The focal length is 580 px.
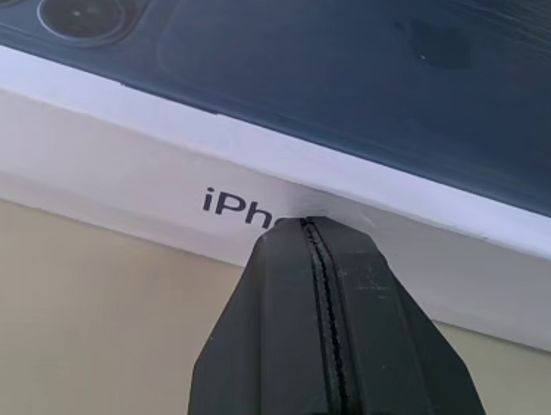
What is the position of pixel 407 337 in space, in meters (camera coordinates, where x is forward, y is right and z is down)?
(0.067, 0.015, 0.015)

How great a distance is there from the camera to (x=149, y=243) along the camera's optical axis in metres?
0.128

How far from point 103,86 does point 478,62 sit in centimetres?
7.6

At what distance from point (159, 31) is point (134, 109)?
20 mm

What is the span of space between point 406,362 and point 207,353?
0.078 ft

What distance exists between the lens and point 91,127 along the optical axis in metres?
0.093

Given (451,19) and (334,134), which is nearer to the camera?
(334,134)

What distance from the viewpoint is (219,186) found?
9.8 centimetres

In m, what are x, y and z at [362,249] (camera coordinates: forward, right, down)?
(0.080, 0.012, 0.006)

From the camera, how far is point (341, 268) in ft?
0.248

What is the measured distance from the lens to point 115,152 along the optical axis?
0.097m

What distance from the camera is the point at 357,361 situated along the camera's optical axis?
0.207ft

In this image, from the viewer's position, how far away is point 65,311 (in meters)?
0.118

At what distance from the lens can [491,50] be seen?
0.408 feet

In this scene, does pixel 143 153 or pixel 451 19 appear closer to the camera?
pixel 143 153

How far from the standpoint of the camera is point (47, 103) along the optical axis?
9.1 cm

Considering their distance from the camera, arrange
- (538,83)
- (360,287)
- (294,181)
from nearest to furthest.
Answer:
(360,287) < (294,181) < (538,83)

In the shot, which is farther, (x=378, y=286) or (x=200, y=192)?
(x=200, y=192)

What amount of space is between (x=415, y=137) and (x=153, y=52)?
0.159ft

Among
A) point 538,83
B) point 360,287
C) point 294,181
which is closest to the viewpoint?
point 360,287

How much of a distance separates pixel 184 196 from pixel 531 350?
0.089 metres

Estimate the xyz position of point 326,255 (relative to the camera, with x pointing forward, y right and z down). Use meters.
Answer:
(0.079, 0.007, 0.006)
